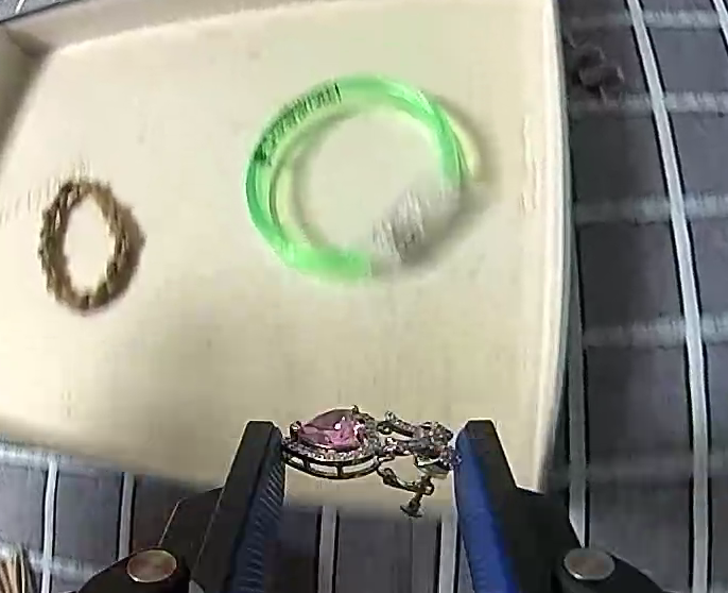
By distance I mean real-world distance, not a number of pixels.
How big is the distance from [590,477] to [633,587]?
12.4 cm

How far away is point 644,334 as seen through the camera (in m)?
0.196

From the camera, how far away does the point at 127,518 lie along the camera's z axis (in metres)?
0.222

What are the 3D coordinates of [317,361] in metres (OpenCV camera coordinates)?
(-0.016, 0.022, 0.220)

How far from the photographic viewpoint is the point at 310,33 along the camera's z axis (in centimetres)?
26.9

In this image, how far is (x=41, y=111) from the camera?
11.97 inches

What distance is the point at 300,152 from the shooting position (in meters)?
0.247

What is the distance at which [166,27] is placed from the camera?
0.976 ft

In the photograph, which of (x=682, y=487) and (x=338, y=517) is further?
(x=338, y=517)

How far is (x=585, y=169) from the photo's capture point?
0.218m

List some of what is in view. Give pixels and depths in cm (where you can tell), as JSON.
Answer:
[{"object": "brown bracelet", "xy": [92, 244]}, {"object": "green bangle", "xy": [358, 186]}, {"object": "pink stone", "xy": [352, 444], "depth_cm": 12.6}]

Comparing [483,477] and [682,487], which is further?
[682,487]

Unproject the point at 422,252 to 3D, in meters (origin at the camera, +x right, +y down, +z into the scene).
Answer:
(0.020, -0.015, 0.222)

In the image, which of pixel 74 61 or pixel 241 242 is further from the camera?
pixel 74 61

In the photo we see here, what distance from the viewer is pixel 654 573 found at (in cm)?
17.1

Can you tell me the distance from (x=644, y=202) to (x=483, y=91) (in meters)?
0.074

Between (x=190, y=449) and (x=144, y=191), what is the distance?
0.111 metres
